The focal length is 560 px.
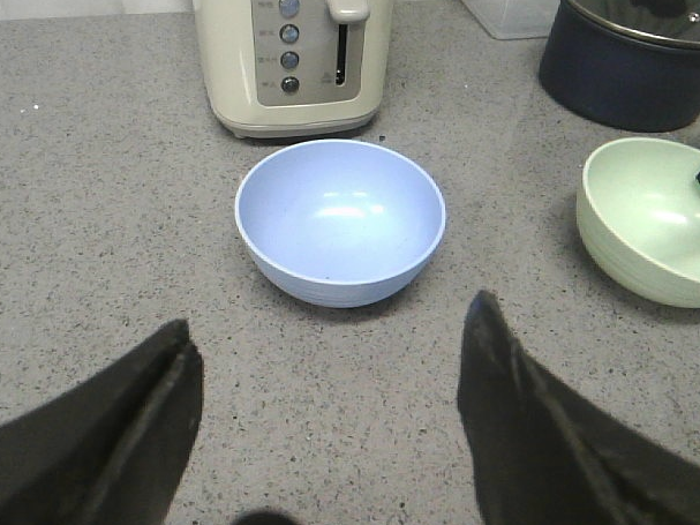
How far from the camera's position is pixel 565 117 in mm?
535

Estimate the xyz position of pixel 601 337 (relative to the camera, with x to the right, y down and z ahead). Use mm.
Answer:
(160, 47, 367)

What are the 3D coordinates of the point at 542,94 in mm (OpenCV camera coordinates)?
(191, -167, 560)

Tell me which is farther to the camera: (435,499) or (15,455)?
(435,499)

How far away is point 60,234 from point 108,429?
36.8cm

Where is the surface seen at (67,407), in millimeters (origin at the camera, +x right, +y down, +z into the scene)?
(-38, 20, 78)

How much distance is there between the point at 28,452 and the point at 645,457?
0.075 m

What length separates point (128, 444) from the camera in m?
0.082

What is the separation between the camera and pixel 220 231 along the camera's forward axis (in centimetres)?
41.1

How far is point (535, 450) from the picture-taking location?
0.287 feet

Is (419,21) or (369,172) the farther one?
(419,21)

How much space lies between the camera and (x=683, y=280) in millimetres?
335

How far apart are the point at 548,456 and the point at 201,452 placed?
25.4cm

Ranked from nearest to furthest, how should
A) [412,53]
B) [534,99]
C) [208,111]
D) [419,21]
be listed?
[208,111] → [534,99] → [412,53] → [419,21]

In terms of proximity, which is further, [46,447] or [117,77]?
[117,77]

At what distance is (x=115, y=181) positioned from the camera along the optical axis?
440 mm

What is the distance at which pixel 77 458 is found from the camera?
0.070 metres

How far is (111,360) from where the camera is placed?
1.102 feet

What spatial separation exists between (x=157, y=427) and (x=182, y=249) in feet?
1.052

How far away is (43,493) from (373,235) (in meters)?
0.348

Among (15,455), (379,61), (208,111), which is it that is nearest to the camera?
(15,455)

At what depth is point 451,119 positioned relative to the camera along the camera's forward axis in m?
0.524

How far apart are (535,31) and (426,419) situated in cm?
48.9
